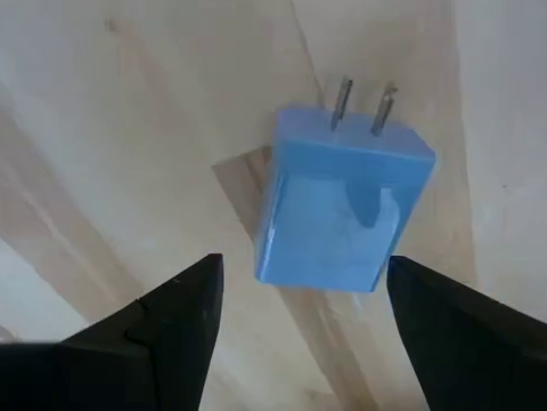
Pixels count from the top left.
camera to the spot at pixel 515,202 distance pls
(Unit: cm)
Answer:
roughly 14.7 cm
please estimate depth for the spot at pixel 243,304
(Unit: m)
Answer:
roughly 0.171 m
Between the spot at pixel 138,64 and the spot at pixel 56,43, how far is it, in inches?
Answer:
roughly 0.9 in
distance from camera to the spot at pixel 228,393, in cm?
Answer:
roughly 21.1 cm
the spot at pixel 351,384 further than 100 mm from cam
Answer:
yes
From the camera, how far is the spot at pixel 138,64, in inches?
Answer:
roughly 4.4 in
